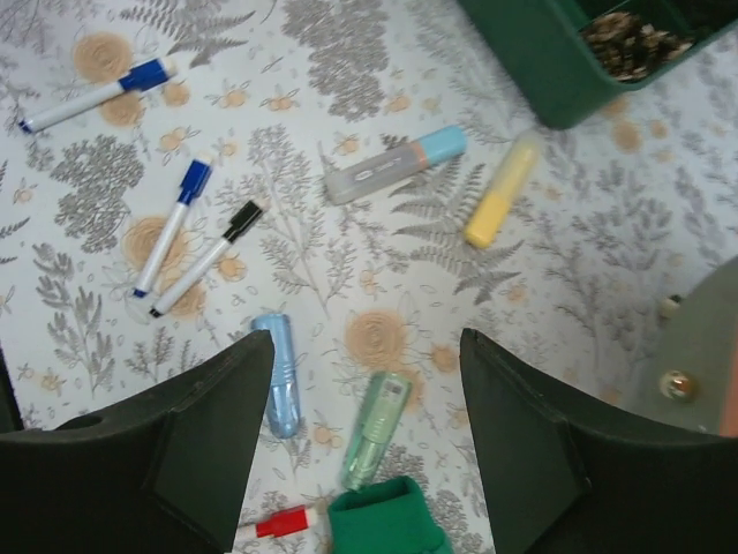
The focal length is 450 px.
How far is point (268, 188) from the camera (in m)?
0.340
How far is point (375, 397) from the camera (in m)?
0.320
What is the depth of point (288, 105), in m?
0.354
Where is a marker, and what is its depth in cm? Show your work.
Position in the image: (159, 69)
Opposite edges: (20, 126), (174, 64)
Size in pixels = sqrt((174 - 20)^2 + (126 - 64)^2) = 166 px
Actual size: about 11.3 cm
Distance = focal length * actual size / size in pixels = 450 * 11.3 / 166 = 30.6 cm
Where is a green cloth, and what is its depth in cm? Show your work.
Position in the image: (385, 518)
Opposite edges: (329, 515), (430, 515)
Size in pixels = 430 - 329 = 101 px
Actual size: about 6.7 cm
Distance = focal length * actual size / size in pixels = 450 * 6.7 / 101 = 29.9 cm
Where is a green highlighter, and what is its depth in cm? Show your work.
Position in the image: (388, 391)
Opposite edges: (354, 490), (395, 373)
Size in pixels = sqrt((395 - 354)^2 + (490 - 373)^2) = 124 px
Actual size: about 8.4 cm
Distance = focal length * actual size / size in pixels = 450 * 8.4 / 124 = 30.5 cm
